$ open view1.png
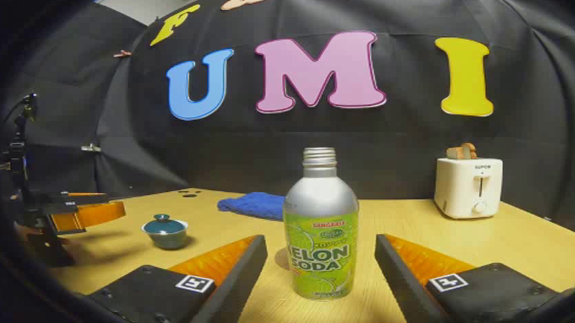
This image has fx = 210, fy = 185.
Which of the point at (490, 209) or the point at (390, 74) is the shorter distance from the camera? the point at (490, 209)
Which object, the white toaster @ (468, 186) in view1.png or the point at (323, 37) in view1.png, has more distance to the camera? the point at (323, 37) in view1.png
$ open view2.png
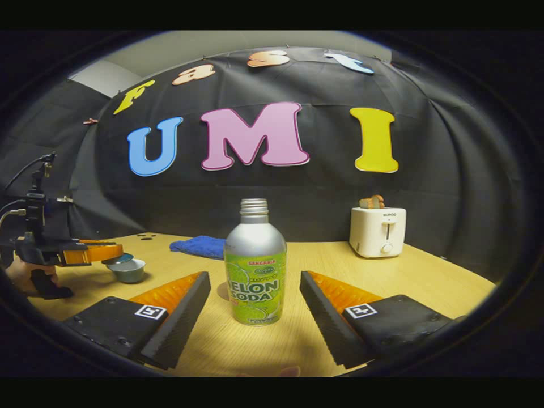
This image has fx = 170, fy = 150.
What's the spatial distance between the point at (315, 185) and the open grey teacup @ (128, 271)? ~58.1 cm
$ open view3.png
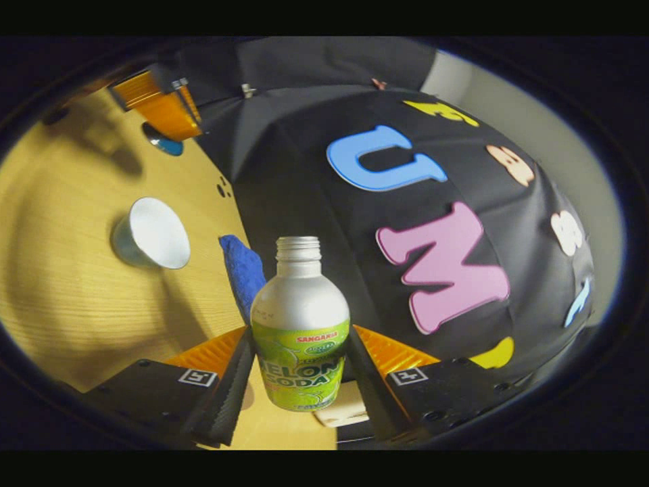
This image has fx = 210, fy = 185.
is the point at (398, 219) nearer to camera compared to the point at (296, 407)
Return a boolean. false
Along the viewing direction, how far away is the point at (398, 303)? ~46.3 cm
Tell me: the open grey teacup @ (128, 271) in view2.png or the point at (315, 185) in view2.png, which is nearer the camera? the open grey teacup @ (128, 271) in view2.png
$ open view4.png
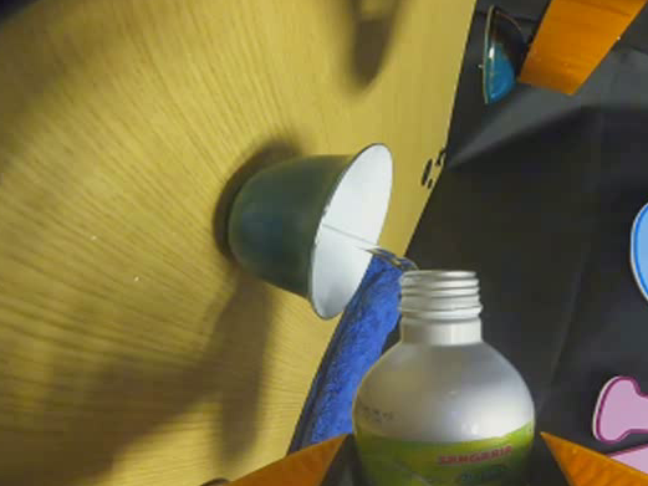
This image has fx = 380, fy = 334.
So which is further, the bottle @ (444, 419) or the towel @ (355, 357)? the towel
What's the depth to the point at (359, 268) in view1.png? ~24.2 cm
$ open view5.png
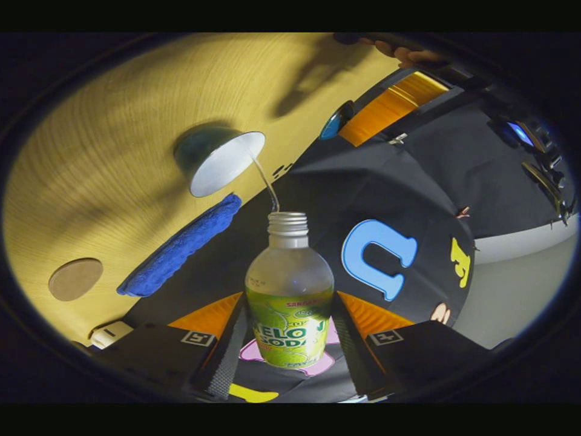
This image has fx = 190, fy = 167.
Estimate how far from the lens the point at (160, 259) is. ~25.2 cm
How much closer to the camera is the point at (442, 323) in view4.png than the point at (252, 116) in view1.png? 50.5 cm
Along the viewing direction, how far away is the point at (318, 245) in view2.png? ~56.2 cm
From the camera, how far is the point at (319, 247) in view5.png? ~55.2 cm
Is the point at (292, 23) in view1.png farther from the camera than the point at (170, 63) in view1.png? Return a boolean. false
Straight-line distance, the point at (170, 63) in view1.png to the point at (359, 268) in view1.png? ~94.1 cm
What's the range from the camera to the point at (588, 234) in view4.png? ~48.4 cm
